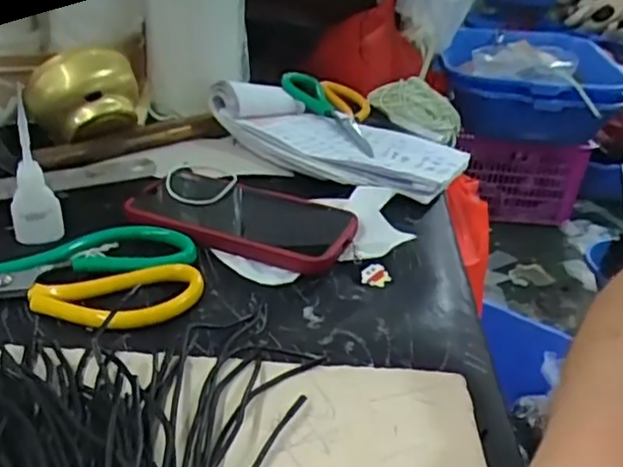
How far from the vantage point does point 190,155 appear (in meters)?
0.59

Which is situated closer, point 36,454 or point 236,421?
point 36,454

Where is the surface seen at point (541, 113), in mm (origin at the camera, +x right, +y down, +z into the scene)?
(728, -380, 2072)

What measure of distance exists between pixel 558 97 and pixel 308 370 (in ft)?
5.93

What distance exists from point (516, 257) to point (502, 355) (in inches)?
32.85

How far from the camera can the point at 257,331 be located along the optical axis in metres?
0.40

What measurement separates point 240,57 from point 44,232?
33.9cm

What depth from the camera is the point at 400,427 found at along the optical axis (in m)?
0.31

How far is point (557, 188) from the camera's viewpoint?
7.730ft

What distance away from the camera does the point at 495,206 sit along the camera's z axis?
232.3cm

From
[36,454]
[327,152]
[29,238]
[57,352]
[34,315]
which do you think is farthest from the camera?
[327,152]

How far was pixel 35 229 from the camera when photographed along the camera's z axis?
465 mm

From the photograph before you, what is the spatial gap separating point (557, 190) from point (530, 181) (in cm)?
15.0

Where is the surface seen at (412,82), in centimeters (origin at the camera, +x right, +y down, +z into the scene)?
(11.4, -17.1, 74.3)

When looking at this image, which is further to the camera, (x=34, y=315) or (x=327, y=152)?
(x=327, y=152)

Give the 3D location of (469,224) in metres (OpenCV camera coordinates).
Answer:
(0.188, -0.011, 0.780)

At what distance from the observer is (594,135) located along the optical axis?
2346 millimetres

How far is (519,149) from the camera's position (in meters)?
2.32

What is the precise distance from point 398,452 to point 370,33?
1.55 metres

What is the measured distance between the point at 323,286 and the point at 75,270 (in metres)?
0.17

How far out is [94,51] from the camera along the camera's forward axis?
567 millimetres

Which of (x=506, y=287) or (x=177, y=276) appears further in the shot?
(x=506, y=287)

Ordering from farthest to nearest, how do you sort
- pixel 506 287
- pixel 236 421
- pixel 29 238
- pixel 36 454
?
pixel 506 287 > pixel 29 238 > pixel 236 421 > pixel 36 454
